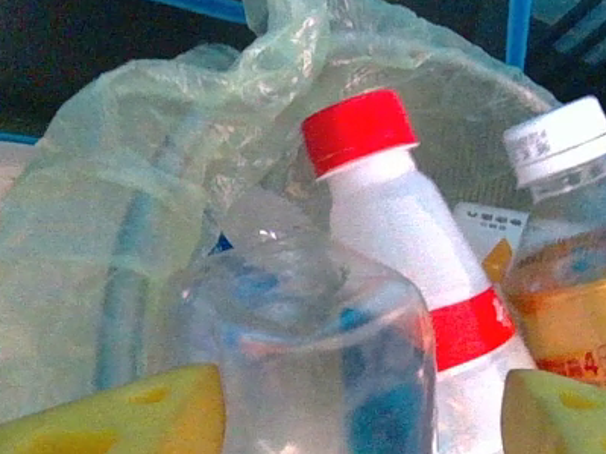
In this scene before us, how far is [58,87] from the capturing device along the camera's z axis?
16.26 inches

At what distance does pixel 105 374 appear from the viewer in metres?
0.110

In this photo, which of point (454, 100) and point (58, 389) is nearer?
point (58, 389)

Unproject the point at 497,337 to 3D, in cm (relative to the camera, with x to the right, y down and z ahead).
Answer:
(4.9, 2.8, 14.8)

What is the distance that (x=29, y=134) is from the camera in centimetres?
44.0

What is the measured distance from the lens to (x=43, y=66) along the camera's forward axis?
0.392 m

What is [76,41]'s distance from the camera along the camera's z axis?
0.380m

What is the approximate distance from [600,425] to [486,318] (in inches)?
3.11

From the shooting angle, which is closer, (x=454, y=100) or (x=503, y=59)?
(x=454, y=100)

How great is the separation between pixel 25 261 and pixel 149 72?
0.046 metres

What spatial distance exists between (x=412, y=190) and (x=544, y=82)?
1.402 feet

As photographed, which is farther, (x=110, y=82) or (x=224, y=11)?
(x=224, y=11)

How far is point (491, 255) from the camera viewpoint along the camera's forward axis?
224mm

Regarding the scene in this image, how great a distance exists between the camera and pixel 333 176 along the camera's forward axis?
158 millimetres

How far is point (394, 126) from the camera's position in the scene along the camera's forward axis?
0.505 ft

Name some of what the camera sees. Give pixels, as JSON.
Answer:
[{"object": "clear crumpled plastic bottle", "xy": [307, 397]}]

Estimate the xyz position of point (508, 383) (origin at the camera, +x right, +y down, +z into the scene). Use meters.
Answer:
(0.031, 0.024, 0.089)

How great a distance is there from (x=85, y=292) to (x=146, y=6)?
297 mm
